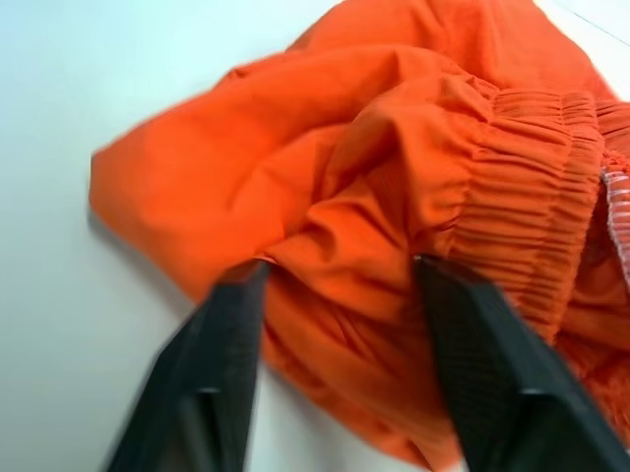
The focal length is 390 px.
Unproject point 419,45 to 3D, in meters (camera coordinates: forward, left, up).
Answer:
(0.143, -0.041, 0.071)

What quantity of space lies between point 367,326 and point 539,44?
0.131 m

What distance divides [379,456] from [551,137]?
0.091 metres

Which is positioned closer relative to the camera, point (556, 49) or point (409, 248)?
point (409, 248)

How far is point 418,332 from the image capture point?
95mm

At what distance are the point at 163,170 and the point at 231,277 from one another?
43 millimetres

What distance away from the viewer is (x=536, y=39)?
0.486 ft

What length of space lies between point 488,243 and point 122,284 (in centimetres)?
9.7

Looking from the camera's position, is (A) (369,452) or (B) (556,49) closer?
(A) (369,452)

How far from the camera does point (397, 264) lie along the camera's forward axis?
9.7 centimetres

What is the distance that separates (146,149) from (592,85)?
0.518 ft

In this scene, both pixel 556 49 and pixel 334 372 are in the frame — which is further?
pixel 556 49

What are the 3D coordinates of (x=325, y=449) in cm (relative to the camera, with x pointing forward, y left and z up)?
(9.5, -0.4, -5.3)

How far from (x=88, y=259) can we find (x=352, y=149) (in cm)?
8.1

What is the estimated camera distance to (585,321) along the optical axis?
3.43 inches

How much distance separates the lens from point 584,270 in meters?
0.090

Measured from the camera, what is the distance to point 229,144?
11.6 centimetres

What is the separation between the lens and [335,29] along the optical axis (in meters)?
0.138

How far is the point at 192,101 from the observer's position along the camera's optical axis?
0.115 m

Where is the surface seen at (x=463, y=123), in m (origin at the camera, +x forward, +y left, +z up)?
(0.101, -0.040, 0.029)

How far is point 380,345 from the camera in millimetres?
96
